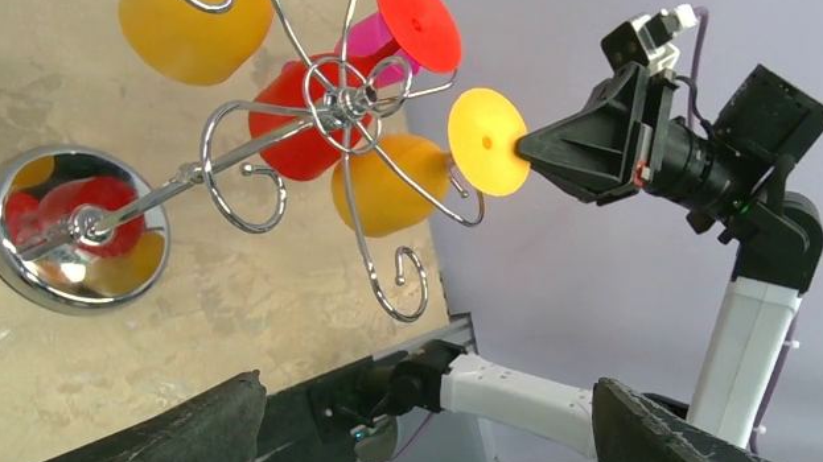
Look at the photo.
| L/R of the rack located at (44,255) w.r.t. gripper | left |
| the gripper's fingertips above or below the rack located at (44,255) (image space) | below |
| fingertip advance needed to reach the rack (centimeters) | 24.2 |
